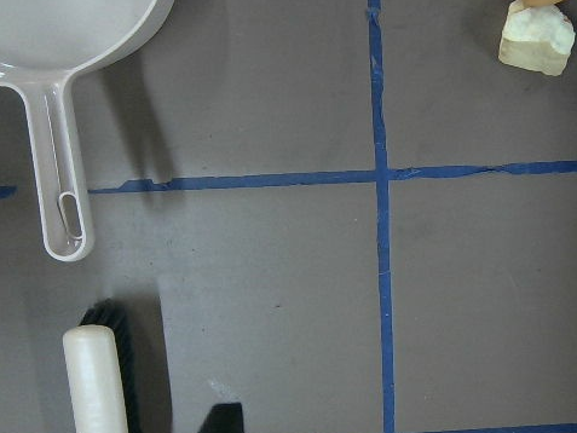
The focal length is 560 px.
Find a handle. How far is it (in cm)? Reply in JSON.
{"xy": [64, 203], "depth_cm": 39.7}
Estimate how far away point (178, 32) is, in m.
0.449
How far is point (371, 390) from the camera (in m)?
0.500
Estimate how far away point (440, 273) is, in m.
0.487
